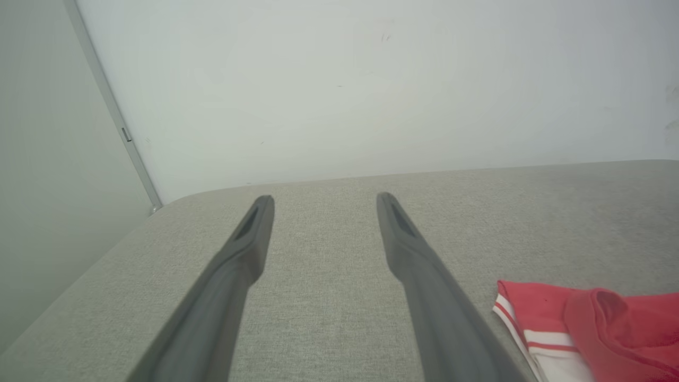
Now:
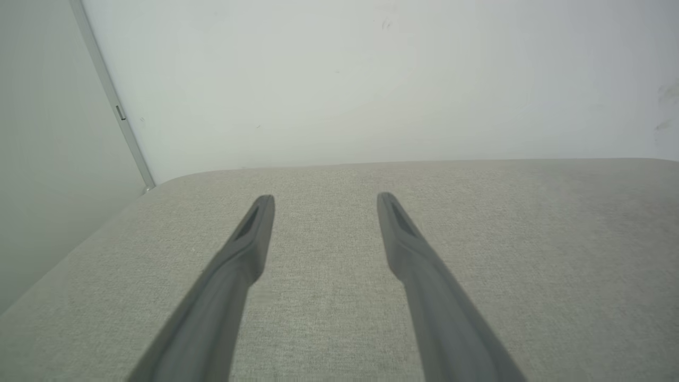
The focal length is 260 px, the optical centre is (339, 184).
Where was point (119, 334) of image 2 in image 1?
[126, 367]
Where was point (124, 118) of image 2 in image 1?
[130, 139]
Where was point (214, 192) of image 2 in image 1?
[219, 213]
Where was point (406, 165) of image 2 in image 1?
[412, 177]
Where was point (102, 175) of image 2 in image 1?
[109, 197]
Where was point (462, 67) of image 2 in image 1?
[464, 75]
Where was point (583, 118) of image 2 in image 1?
[589, 121]
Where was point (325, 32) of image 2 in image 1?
[325, 47]
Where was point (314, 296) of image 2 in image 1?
[323, 322]
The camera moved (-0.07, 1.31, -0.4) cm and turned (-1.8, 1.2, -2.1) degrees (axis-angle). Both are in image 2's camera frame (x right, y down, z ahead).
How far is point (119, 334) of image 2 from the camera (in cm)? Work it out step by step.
In image 1: (126, 367)
Lens distortion: too large to triangulate
Estimated depth: about 21.9 cm
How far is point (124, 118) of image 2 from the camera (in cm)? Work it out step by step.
In image 1: (130, 139)
Lens distortion: too large to triangulate
Estimated depth: about 67.2 cm
